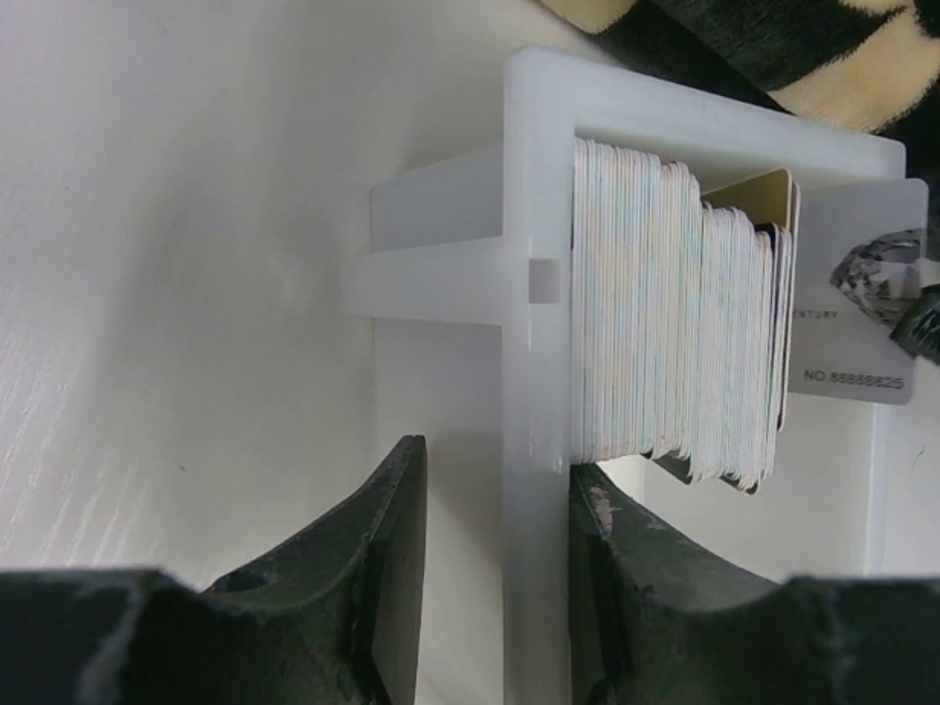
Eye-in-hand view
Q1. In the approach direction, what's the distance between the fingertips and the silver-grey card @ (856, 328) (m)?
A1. 0.031 metres

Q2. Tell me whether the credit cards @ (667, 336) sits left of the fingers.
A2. no

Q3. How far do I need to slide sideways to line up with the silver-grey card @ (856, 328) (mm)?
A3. right by 92 millimetres

